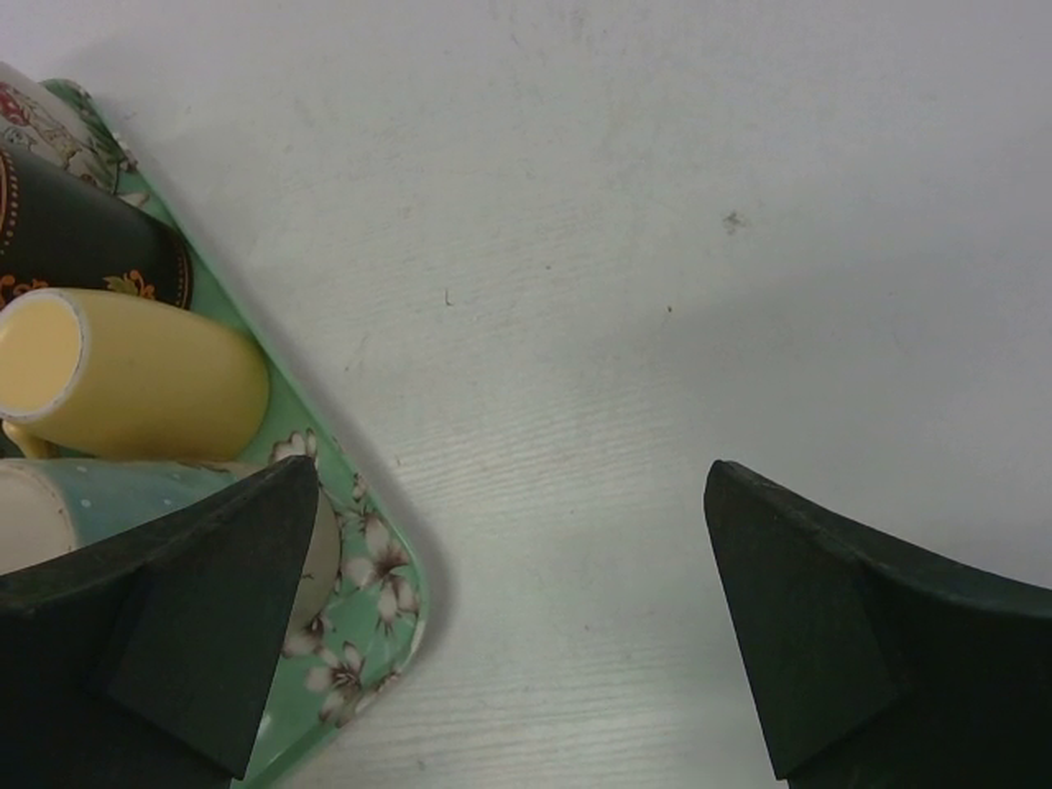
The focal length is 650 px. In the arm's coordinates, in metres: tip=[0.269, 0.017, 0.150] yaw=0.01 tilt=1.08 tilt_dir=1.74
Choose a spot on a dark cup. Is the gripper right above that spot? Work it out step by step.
Dark cup: pixel (68, 234)
Spot straight below the gripper: (609, 496)
Gap right in the picture ~ -0.239 m
Gap up in the picture ~ 0.118 m
Picture right, in the arm's axes = (cos(yaw), sin(yaw)) = (cos(0.01), sin(0.01)) = (1.000, 0.010)
Picture up, in the arm's axes = (-sin(yaw), cos(yaw)) = (-0.010, 1.000)
Move = gap right * picture right + gap up * picture up = -0.239 * (1.000, 0.010) + 0.118 * (-0.010, 1.000) = (-0.240, 0.116) m
Target = tip + move = (0.269, 0.017) + (-0.240, 0.116) = (0.029, 0.133) m
Distance to move = sqrt((-0.240)**2 + 0.116**2) = 0.267 m
Lined up (within 0.02 m)? 0.267 >= 0.02, so no
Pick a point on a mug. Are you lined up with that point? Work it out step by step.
Mug: pixel (115, 377)
Spot straight below the gripper: (609, 496)
Gap right in the picture ~ -0.188 m
Gap up in the picture ~ 0.045 m
Picture right, in the arm's axes = (cos(yaw), sin(yaw)) = (cos(0.01), sin(0.01)) = (1.000, 0.010)
Picture up, in the arm's axes = (-sin(yaw), cos(yaw)) = (-0.010, 1.000)
Move = gap right * picture right + gap up * picture up = -0.188 * (1.000, 0.010) + 0.045 * (-0.010, 1.000) = (-0.188, 0.043) m
Target = tip + move = (0.269, 0.017) + (-0.188, 0.043) = (0.081, 0.060) m
Distance to move = sqrt((-0.188)**2 + 0.043**2) = 0.193 m
Lined up (within 0.02 m)? 0.193 >= 0.02, so no
